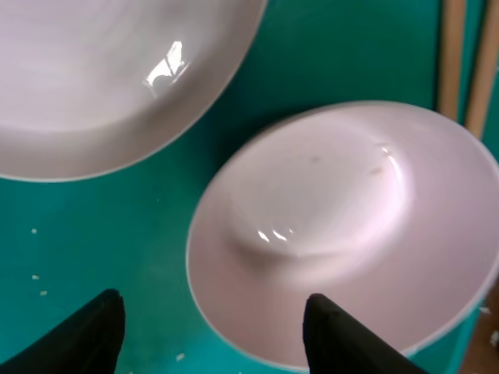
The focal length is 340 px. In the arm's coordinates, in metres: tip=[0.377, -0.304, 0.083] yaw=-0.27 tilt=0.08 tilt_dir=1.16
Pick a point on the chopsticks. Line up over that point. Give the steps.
Chopsticks: at (451, 52)
Where the gripper would land: (212, 206)
Error right in the picture ≈ 0.100 m
Error up in the picture ≈ 0.068 m
Picture right, in the arm's axes = (cos(yaw), sin(yaw)) = (cos(-0.27), sin(-0.27)) = (0.964, -0.267)
Picture up, in the arm's axes = (-sin(yaw), cos(yaw)) = (0.267, 0.964)
Move = error right × picture right + error up × picture up = 0.100 × (0.964, -0.267) + 0.068 × (0.267, 0.964) = (0.115, 0.039) m
Goal = tip + move = (0.377, -0.304) + (0.115, 0.039) = (0.492, -0.265) m
Length of the move = √(0.115² + 0.039²) = 0.121 m
Already lined up (within 0.02 m)? 0.121 ≥ 0.02, so no
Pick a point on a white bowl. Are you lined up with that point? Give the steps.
White bowl: at (349, 229)
Where the gripper would land: (212, 206)
Error right in the picture ≈ 0.071 m
Error up in the picture ≈ -0.017 m
Picture right, in the arm's axes = (cos(yaw), sin(yaw)) = (cos(-0.27), sin(-0.27)) = (0.964, -0.267)
Picture up, in the arm's axes = (-sin(yaw), cos(yaw)) = (0.267, 0.964)
Move = error right × picture right + error up × picture up = 0.071 × (0.964, -0.267) + (-0.017) × (0.267, 0.964) = (0.064, -0.035) m
Goal = tip + move = (0.377, -0.304) + (0.064, -0.035) = (0.441, -0.339) m
Length of the move = √(0.064² + (-0.035)²) = 0.073 m
Lined up (within 0.02 m)? 0.073 ≥ 0.02, so no
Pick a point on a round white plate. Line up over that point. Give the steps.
Round white plate: at (59, 73)
Where the gripper would land: (212, 206)
Error right in the picture ≈ -0.067 m
Error up in the picture ≈ 0.058 m
Picture right, in the arm's axes = (cos(yaw), sin(yaw)) = (cos(-0.27), sin(-0.27)) = (0.964, -0.267)
Picture up, in the arm's axes = (-sin(yaw), cos(yaw)) = (0.267, 0.964)
Move = error right × picture right + error up × picture up = -0.067 × (0.964, -0.267) + 0.058 × (0.267, 0.964) = (-0.049, 0.074) m
Goal = tip + move = (0.377, -0.304) + (-0.049, 0.074) = (0.328, -0.230) m
Length of the move = √((-0.049)² + 0.074²) = 0.089 m
Already lined up (within 0.02 m)? 0.089 ≥ 0.02, so no
